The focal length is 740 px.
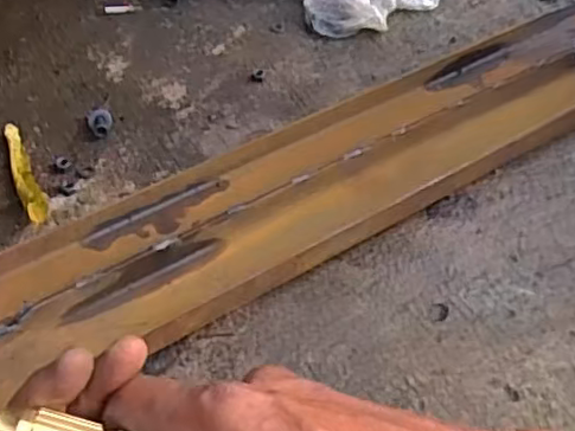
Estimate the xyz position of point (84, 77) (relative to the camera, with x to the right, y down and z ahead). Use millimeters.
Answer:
(-253, -172, 893)

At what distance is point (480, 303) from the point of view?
72.3 cm

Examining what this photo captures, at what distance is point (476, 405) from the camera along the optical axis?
651 millimetres

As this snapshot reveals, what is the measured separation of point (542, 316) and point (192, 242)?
13.00 inches

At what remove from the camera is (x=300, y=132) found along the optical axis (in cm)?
83.8

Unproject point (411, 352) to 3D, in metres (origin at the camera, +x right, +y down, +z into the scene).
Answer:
(0.109, 0.121, 0.679)

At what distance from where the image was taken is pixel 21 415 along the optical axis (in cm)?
24.4

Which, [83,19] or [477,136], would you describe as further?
[83,19]

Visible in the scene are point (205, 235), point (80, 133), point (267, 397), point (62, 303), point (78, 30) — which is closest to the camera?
point (267, 397)

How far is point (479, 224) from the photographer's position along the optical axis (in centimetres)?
78.9

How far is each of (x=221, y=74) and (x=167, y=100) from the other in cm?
8.3

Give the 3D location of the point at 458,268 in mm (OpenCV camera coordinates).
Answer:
(164, 51, 749)

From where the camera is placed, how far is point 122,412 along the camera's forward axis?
0.835 ft

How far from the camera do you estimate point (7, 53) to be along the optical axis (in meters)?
0.91

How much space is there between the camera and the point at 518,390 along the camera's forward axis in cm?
66.4

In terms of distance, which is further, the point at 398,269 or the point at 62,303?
the point at 398,269

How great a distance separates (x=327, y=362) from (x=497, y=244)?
0.23m

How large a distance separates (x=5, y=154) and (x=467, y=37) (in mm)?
611

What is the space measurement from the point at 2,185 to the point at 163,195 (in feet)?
0.59

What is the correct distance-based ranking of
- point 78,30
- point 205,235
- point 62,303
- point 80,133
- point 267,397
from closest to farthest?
point 267,397, point 62,303, point 205,235, point 80,133, point 78,30

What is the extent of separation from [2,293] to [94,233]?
103 mm

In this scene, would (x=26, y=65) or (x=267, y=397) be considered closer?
(x=267, y=397)

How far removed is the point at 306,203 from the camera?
2.470 ft
